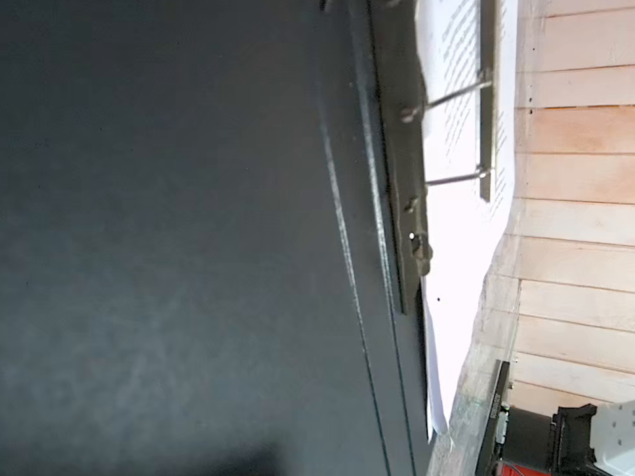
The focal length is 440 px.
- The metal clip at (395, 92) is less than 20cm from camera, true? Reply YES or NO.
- YES
